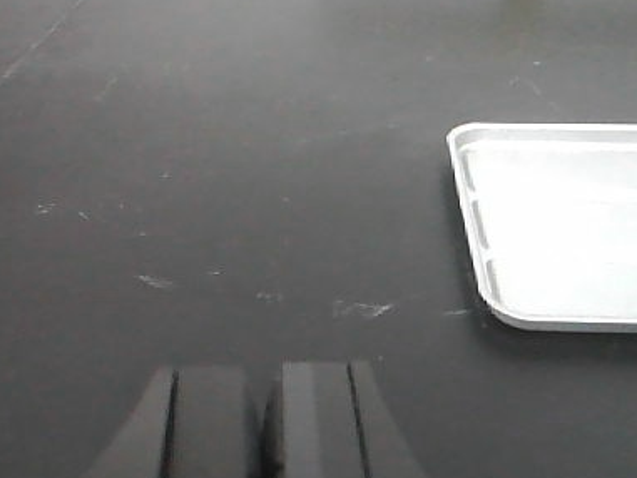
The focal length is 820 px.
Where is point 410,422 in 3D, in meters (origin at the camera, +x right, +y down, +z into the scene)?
(0.030, 0.060, 0.276)

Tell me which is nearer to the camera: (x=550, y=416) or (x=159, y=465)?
(x=159, y=465)

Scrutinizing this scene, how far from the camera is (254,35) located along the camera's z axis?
537 millimetres

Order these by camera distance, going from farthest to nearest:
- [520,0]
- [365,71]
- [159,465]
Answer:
[520,0] > [365,71] > [159,465]

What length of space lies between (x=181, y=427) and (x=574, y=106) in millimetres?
404

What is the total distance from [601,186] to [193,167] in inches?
7.44

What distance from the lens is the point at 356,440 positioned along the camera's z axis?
0.095 metres

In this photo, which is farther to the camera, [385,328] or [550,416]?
[385,328]

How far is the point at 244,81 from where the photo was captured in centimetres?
48.1

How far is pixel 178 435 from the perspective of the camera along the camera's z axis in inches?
3.76

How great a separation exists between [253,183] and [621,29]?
0.297 metres

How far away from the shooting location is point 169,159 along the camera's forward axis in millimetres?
404

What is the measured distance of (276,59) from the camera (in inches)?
19.94

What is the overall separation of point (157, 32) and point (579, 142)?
0.280 meters

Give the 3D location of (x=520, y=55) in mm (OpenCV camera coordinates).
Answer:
(123, -112, 511)

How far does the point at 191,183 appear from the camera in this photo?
0.387 metres

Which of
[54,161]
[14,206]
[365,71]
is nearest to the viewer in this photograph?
[14,206]

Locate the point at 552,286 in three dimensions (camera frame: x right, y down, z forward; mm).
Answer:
(91, 18, 331)

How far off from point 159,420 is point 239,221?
265 millimetres

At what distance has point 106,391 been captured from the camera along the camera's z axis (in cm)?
28.2

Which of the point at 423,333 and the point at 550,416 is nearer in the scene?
the point at 550,416

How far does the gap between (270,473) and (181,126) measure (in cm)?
35.6

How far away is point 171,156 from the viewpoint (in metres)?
0.406
